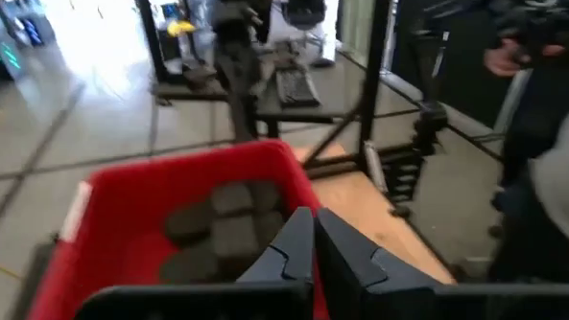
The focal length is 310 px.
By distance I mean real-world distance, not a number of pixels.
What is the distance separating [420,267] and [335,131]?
43.0 centimetres

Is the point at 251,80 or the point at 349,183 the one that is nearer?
the point at 251,80

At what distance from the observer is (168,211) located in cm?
76.1

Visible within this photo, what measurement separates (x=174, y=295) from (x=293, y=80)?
1.44 metres

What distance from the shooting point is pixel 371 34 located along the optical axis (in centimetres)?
74.6

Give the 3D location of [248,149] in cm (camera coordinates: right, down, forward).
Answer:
(-8.5, -2.4, 74.4)

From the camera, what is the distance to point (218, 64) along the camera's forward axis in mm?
501

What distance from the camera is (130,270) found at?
682mm

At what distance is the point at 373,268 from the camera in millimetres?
63

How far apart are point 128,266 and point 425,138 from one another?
94.5 cm

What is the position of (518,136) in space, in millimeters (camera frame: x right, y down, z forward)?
(1036, -104, 1361)

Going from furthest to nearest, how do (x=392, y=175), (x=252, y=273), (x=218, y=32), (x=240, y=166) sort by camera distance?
1. (x=392, y=175)
2. (x=240, y=166)
3. (x=218, y=32)
4. (x=252, y=273)

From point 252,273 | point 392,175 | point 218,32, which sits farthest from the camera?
point 392,175

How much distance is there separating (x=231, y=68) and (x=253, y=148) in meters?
0.28

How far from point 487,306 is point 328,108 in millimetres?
1229

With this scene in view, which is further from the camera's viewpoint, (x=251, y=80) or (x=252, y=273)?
(x=251, y=80)

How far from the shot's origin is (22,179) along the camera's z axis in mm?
2404

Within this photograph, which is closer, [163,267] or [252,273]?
[252,273]

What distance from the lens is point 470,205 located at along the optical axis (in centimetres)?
208.4

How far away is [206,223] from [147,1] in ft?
2.81

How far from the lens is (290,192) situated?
674 mm

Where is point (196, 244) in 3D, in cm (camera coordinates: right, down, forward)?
(-20.2, 19.5, 70.8)

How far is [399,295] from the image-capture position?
0.05m
